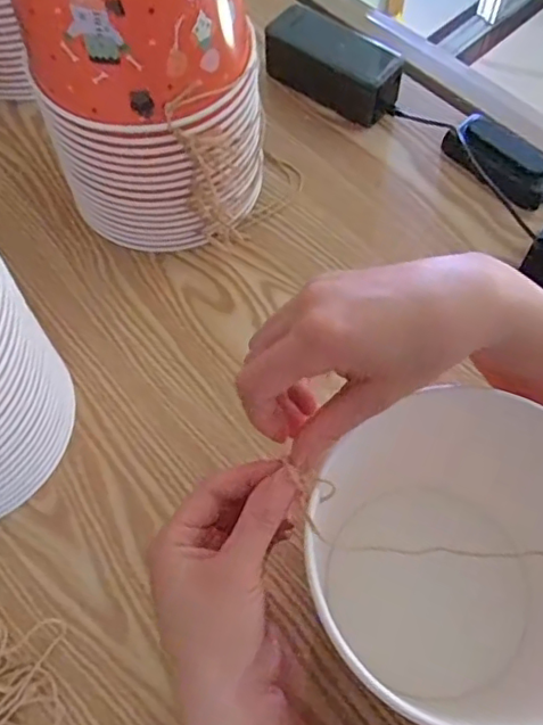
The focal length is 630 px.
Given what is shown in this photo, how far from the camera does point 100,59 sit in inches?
15.26

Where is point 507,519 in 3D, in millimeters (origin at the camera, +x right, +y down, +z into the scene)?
(158, 105, 416)

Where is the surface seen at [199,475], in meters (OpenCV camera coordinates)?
(-0.050, 0.080, 0.452)

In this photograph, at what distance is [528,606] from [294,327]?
0.259 m

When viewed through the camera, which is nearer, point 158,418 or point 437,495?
point 437,495

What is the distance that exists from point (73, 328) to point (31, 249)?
9.0 centimetres

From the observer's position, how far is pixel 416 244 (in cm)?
54.9

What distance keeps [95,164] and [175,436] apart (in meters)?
0.211

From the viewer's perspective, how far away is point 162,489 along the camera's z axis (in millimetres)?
448

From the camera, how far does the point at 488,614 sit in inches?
15.80

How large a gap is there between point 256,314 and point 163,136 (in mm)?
152

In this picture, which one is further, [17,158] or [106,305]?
[17,158]

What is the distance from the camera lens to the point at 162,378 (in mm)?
487

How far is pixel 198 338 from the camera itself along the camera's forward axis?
50.4cm

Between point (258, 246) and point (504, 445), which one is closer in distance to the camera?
point (504, 445)

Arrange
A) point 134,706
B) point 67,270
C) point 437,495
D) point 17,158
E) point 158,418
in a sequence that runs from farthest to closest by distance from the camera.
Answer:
1. point 17,158
2. point 67,270
3. point 158,418
4. point 437,495
5. point 134,706

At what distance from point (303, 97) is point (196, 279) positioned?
0.234 meters

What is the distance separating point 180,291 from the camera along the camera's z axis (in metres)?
0.524

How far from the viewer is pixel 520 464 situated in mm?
418

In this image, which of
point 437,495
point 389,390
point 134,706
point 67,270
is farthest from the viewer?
point 67,270

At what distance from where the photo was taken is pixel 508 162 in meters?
0.565

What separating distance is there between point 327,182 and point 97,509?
344 mm

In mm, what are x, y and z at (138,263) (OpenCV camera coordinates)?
(-110, -83, 538)
